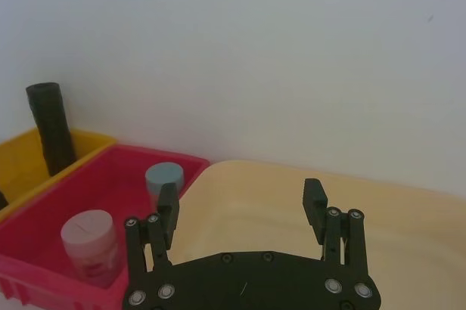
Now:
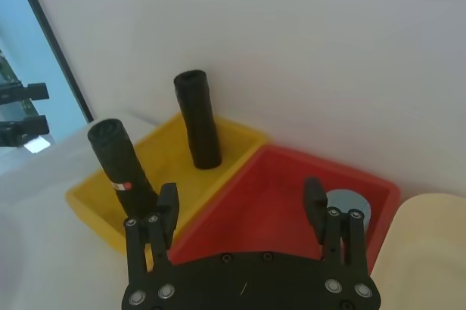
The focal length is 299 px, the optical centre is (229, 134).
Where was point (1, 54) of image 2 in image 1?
out of view
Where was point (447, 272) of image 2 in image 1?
[245, 218]
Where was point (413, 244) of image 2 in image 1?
[224, 204]
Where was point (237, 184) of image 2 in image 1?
[83, 172]
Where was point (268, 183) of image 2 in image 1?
[117, 179]
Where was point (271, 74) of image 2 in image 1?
[114, 85]
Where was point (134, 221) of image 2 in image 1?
on the gripper
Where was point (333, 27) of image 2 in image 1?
[151, 45]
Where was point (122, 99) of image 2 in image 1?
out of view
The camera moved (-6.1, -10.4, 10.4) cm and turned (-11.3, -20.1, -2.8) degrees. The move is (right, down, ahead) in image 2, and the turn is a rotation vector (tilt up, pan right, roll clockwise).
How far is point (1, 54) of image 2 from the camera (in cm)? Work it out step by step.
Same point in image 1: out of view, so can't triangulate
Estimated depth: about 132.8 cm
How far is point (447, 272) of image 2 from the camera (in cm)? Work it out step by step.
Same point in image 1: (245, 218)
Lens distortion: small
Without the rotation = (245, 218) rotated by (11.3, 20.1, 2.8) degrees = (351, 164)
Shift in y = 164 - 272 = -108 px
Pixels from centre = 164 - 134 = 30 px
Depth = (focal length * move down - pixels from centre * move ahead) / shift = (299 * (-10.4) - 30 * 10.4) / (-108) = (-3109.6 - 312) / (-108) = -3421.6 / (-108) = 31.7 cm
